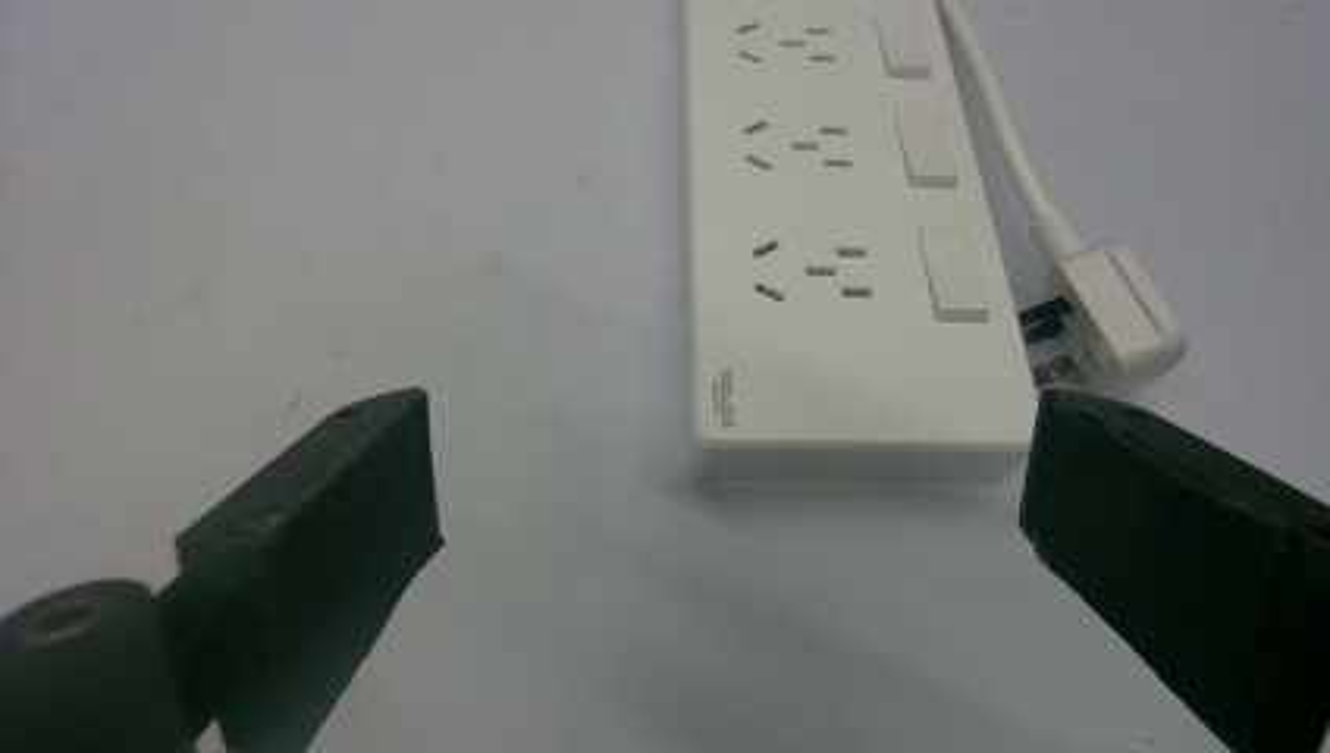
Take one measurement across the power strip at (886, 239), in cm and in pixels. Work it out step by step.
True span ≈ 8.3 cm
Edges: (692, 241), (993, 238)
Span in pixels = √((993 - 692)² + (241 - 238)²) = 301 px
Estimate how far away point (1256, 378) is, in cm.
20.1
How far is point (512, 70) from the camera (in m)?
0.246
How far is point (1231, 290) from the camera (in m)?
0.214
